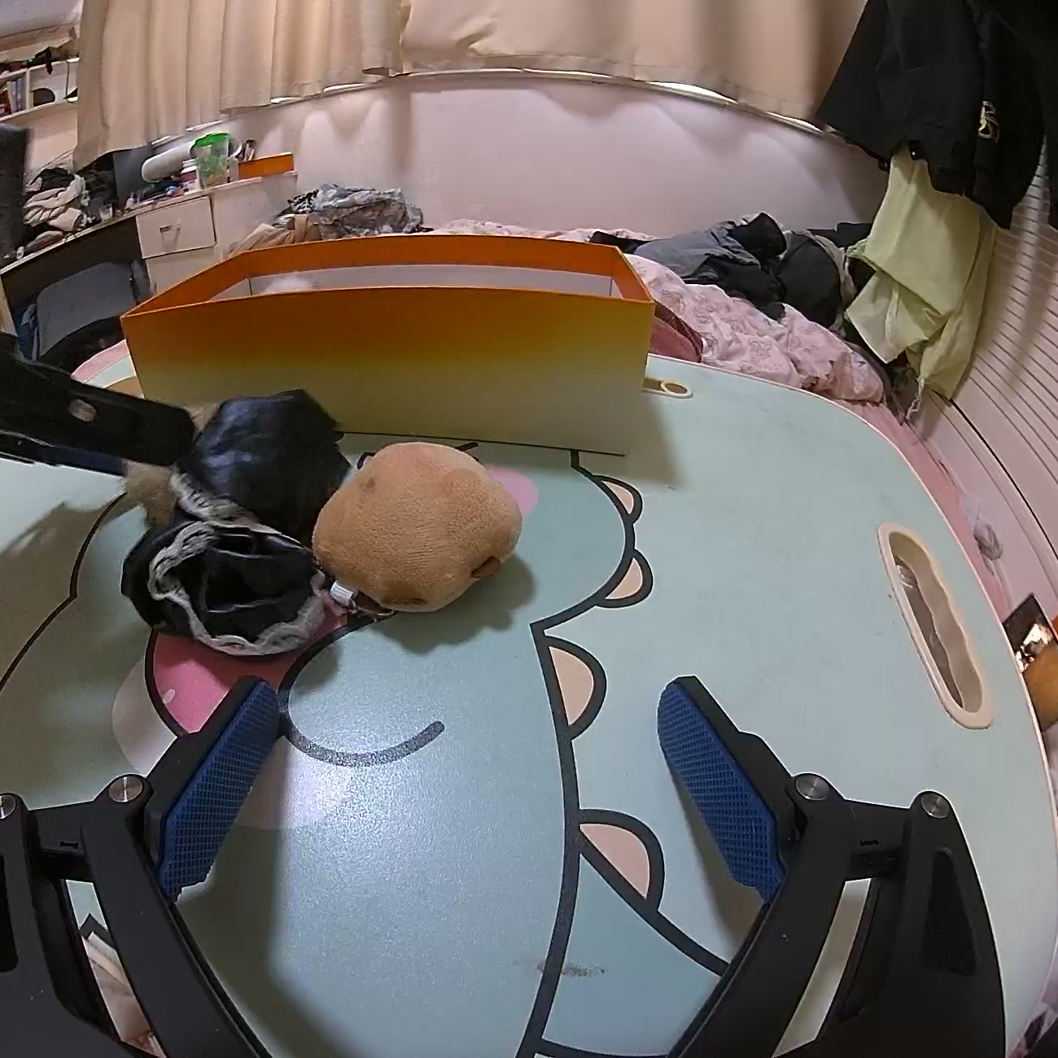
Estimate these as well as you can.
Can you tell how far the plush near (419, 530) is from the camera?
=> 12.6 cm
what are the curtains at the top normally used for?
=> they're used to cover a window and block light or give privacy.
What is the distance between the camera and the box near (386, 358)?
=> 17.8 cm
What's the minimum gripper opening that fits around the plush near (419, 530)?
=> 4.8 cm
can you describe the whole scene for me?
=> a gripper with blue pads is over a pale green table with a cartoon drawing on it, in a cluttered bedroom. a tan plush thing and some dark fabric with white lace trim sit in front of an open orange and yellow box. behind the table there's a bed with pink bedding, a desk, curtains and some hanging clothes.
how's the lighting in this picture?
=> bright indoor light with soft shadows
